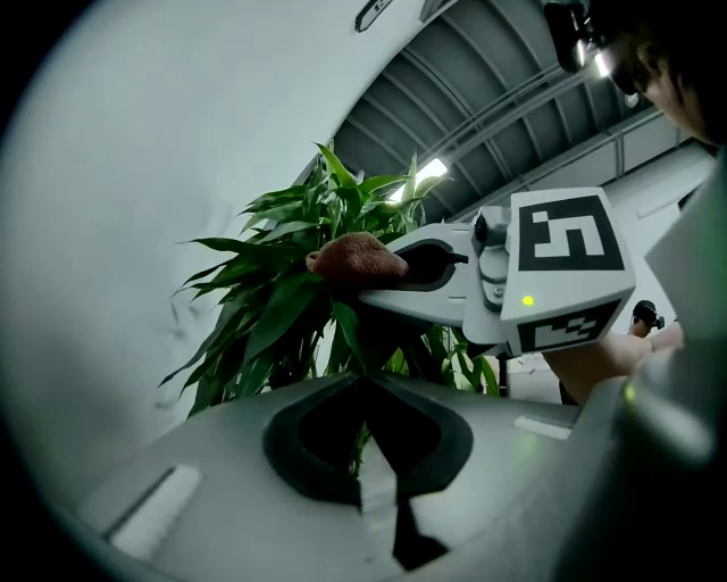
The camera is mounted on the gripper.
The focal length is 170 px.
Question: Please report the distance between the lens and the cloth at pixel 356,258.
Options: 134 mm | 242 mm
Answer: 134 mm

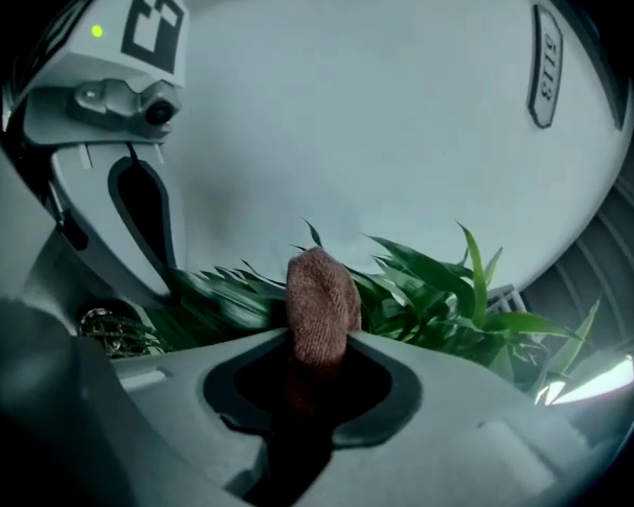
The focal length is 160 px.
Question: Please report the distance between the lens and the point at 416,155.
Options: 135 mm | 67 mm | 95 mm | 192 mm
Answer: 192 mm

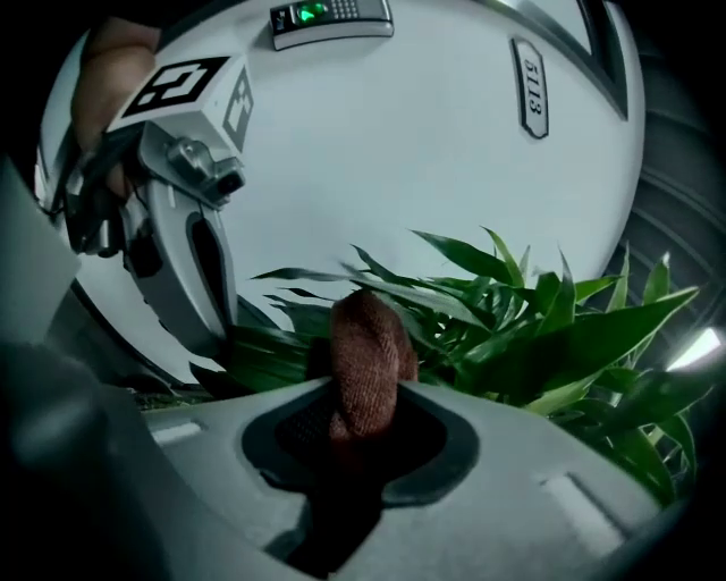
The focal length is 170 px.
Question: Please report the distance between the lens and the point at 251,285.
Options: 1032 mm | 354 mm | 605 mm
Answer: 354 mm

